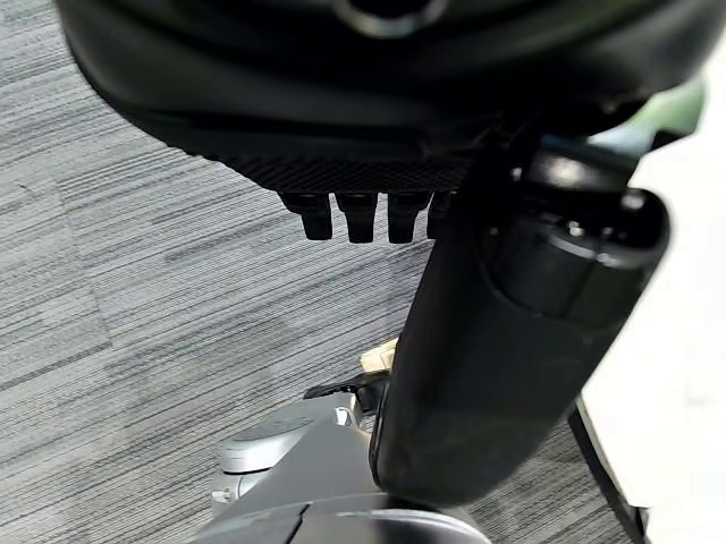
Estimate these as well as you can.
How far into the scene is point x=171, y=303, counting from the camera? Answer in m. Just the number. 0.583
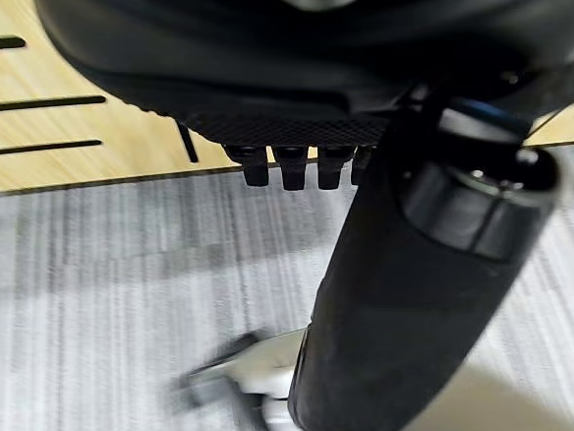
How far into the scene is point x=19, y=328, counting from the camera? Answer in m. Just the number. 0.558
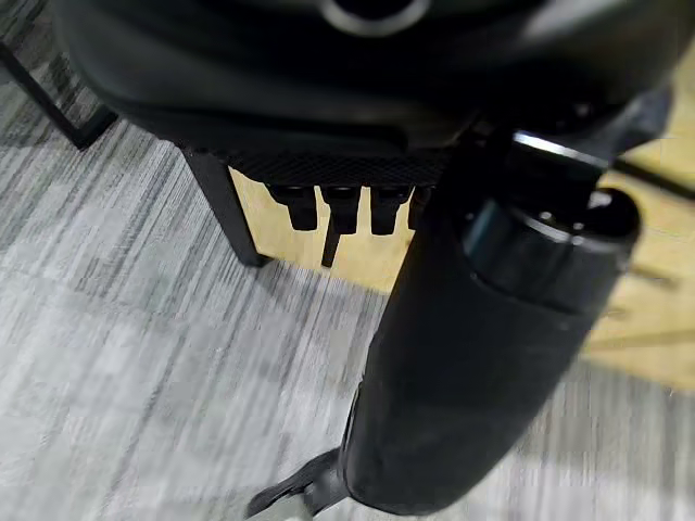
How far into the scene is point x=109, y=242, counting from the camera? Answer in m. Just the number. 0.588
